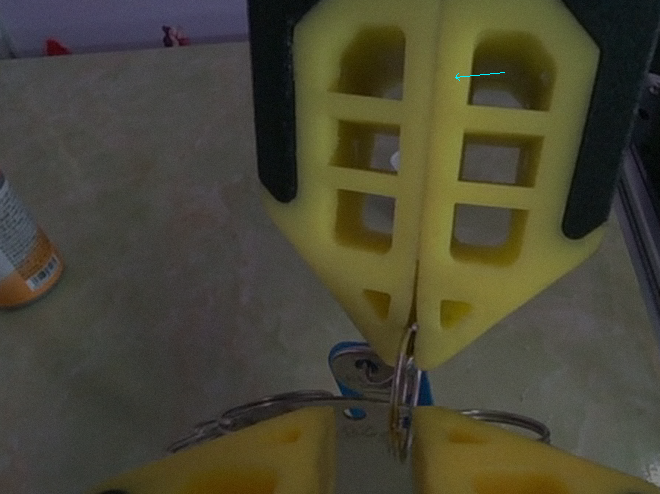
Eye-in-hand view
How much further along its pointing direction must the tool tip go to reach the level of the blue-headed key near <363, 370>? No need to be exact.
approximately 13 millimeters
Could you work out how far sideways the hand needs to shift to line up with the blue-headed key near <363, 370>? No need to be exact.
left: 2 millimeters
